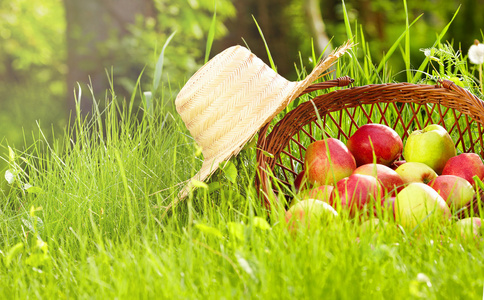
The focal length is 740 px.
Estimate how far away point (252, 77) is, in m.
1.065
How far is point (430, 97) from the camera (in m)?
1.081
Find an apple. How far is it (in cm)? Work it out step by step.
Position in the image: (375, 144)
Edges: (346, 144), (402, 145)
Apparent span = sqrt((402 - 346)^2 + (145 - 144)^2) = 56 px
Real span: about 8.4 cm
Depth = focal length * real span / apparent span = 740 * 8.4 / 56 = 111.0 cm
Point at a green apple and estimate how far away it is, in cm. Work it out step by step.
Position in the image: (420, 206)
Edges: (394, 204), (449, 209)
Apparent span = sqrt((449 - 394)^2 + (209 - 204)^2) = 55 px
Real span: about 6.8 cm
Depth = focal length * real span / apparent span = 740 * 6.8 / 55 = 91.5 cm
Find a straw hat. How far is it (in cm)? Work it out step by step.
Position in the image: (235, 103)
Edges: (179, 193), (349, 43)
Apparent span = sqrt((349 - 179)^2 + (193 - 43)^2) = 227 px
Real span: about 32.6 cm
Depth = focal length * real span / apparent span = 740 * 32.6 / 227 = 106.3 cm
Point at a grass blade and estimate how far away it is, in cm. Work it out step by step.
Position in the image: (160, 65)
Edges: (152, 93), (174, 31)
Apparent span = sqrt((174 - 152)^2 + (93 - 31)^2) = 66 px
Real span: about 11.1 cm
Depth = focal length * real span / apparent span = 740 * 11.1 / 66 = 124.5 cm
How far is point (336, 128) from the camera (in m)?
1.272
